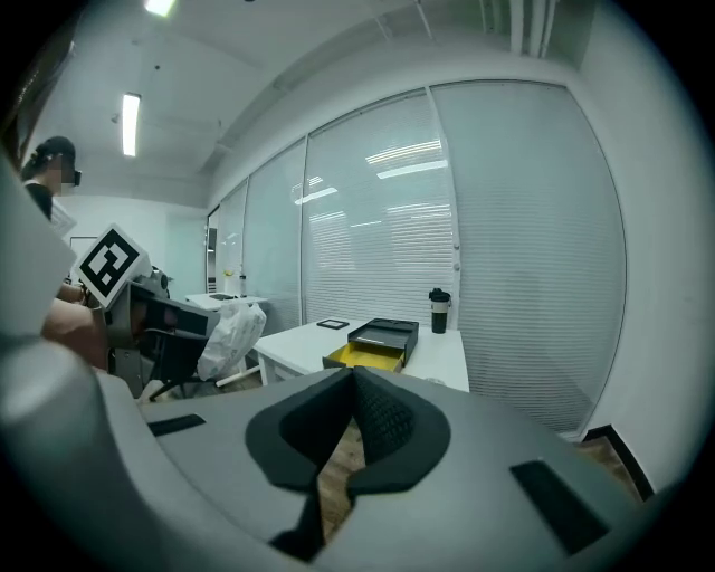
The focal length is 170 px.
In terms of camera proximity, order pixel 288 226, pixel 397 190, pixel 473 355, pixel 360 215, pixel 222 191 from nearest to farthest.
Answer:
pixel 473 355
pixel 397 190
pixel 360 215
pixel 288 226
pixel 222 191

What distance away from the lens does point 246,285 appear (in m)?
1.757

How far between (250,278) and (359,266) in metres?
1.380

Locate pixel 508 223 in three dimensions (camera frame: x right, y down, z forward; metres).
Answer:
(0.713, -0.279, 0.617)

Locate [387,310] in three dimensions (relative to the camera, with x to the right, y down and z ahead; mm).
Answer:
(165, 154, 943)

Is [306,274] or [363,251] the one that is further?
[306,274]

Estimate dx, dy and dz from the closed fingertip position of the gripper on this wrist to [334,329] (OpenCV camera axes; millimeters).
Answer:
(-113, 183, 735)

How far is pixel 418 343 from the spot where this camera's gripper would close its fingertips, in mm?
604

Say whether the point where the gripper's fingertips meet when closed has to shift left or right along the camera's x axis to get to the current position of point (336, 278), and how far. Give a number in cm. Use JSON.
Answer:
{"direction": "left", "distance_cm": 13.4}

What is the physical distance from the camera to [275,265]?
4.749 feet

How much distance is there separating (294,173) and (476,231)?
1495 millimetres

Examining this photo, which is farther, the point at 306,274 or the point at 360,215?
the point at 306,274

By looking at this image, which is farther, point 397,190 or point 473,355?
point 397,190

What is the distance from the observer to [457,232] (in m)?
0.736

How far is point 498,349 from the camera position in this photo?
65.2 centimetres

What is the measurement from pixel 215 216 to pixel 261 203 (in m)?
2.092

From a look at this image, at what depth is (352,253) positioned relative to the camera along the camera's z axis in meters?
1.042

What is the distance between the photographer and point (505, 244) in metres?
0.634

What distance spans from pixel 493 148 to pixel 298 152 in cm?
152.8

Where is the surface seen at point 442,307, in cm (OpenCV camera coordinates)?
(38.1, 11.2, 70.8)

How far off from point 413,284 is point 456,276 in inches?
8.58

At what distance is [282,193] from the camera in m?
1.397

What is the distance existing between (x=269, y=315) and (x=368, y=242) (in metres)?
1.209

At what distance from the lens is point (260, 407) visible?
0.051 m

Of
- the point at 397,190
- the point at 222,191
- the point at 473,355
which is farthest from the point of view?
the point at 222,191

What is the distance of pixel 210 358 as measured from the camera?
0.393 feet

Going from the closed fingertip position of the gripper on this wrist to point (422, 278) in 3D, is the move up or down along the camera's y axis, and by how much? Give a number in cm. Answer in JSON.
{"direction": "up", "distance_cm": 7.5}
